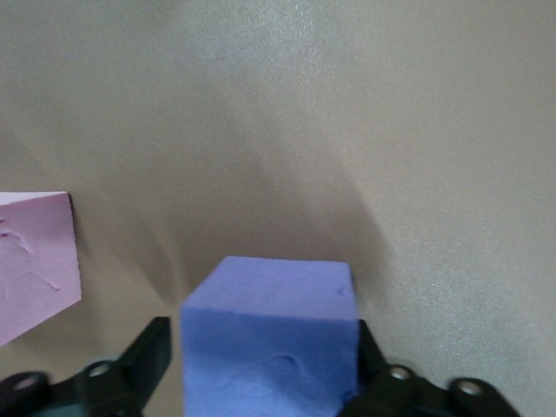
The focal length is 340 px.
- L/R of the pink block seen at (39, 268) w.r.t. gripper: left
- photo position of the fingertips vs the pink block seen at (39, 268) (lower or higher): lower
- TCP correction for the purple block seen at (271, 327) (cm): right: 1 / up: 3
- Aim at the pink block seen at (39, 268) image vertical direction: up
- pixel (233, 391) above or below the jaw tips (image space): below
